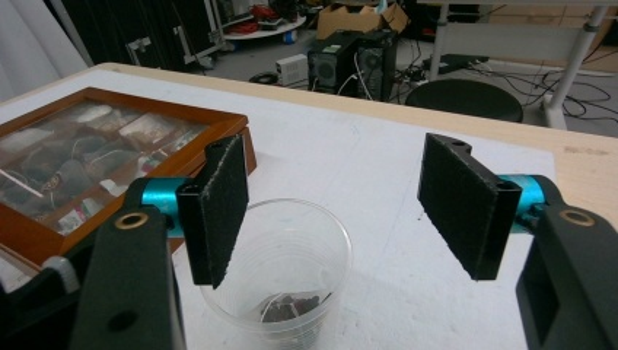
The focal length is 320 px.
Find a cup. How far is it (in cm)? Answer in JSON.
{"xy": [280, 270], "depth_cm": 18.9}
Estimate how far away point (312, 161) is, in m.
0.349
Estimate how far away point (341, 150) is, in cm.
35.9
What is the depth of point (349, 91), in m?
1.693
